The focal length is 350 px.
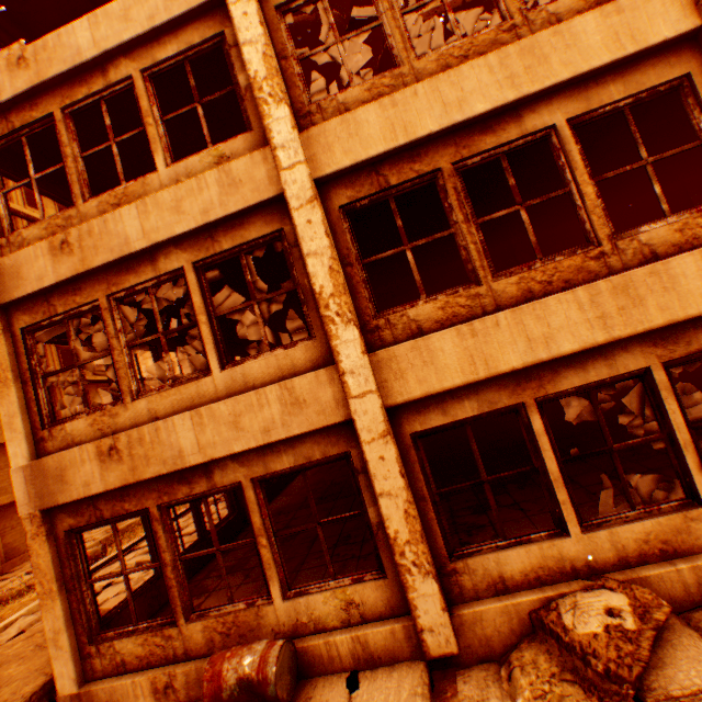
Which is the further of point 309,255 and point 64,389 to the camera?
point 64,389

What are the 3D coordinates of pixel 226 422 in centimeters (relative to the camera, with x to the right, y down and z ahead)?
(-160, 92, 450)

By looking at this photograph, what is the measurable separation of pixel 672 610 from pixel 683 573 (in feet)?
1.32

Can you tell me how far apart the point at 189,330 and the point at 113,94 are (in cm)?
549

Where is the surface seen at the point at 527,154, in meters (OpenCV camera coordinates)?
(3.02, -3.37, 6.01)

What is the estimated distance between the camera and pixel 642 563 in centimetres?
381

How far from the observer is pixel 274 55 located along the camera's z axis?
4.74 m

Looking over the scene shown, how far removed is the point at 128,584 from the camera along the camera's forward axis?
190 inches

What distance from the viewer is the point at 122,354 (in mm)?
4941

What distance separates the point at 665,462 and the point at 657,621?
12.1 ft

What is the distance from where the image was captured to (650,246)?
394 cm

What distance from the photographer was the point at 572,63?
13.3 ft

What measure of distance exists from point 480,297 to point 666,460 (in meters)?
4.85

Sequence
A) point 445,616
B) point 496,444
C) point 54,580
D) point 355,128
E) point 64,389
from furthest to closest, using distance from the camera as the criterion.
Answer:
point 64,389
point 496,444
point 54,580
point 355,128
point 445,616

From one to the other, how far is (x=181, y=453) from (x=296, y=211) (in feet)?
11.3

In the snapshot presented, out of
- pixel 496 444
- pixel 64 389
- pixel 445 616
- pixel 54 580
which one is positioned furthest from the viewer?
pixel 64 389

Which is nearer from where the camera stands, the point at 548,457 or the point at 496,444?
the point at 548,457

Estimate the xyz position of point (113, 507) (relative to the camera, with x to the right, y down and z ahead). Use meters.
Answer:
(-3.27, 2.15, 4.83)

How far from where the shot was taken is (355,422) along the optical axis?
416 cm

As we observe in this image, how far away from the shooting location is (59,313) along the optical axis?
512 cm

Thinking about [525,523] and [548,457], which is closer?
[548,457]

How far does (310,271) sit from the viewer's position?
434cm

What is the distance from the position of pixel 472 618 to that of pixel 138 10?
906 centimetres
